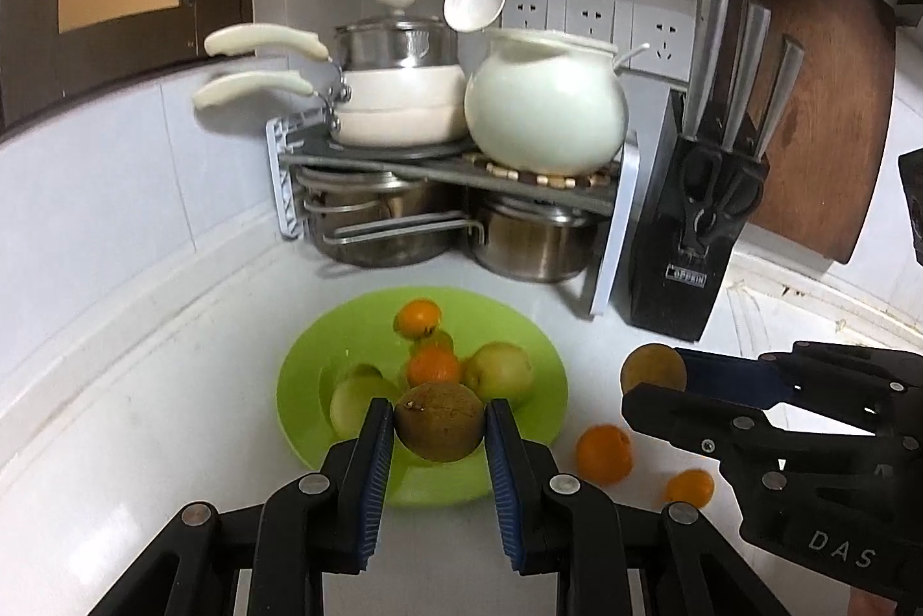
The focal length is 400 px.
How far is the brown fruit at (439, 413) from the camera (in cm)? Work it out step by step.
Actual span ≈ 2.4 cm
Endpoints: (439, 382), (439, 461)
Apparent span = 461 - 382 = 79 px
Distance = focal length × actual span / apparent span = 400 × 2.4 / 79 = 12.2 cm
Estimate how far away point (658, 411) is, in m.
0.12
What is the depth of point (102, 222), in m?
0.28
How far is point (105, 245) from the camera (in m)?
0.29
